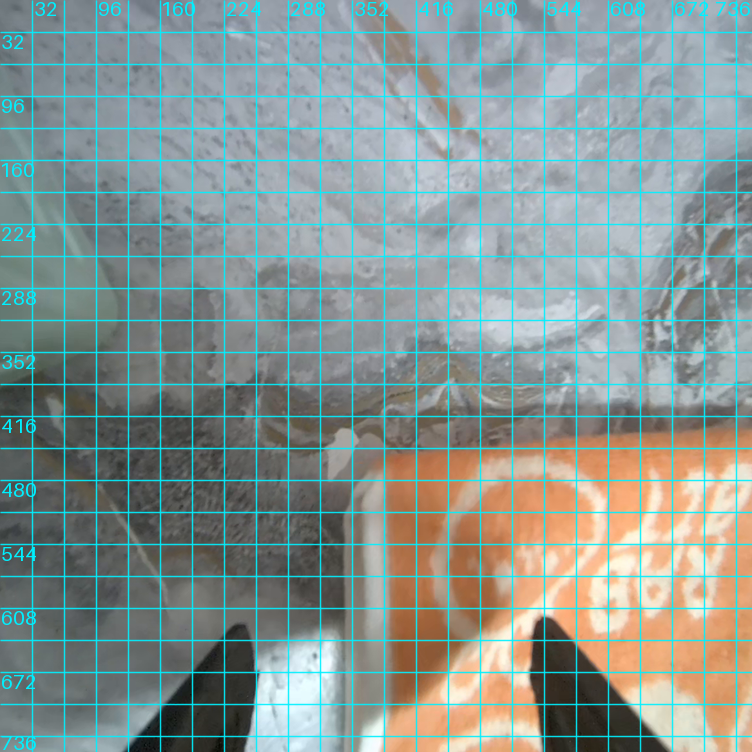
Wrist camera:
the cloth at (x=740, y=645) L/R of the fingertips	right
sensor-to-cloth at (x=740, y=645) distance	147 millimetres
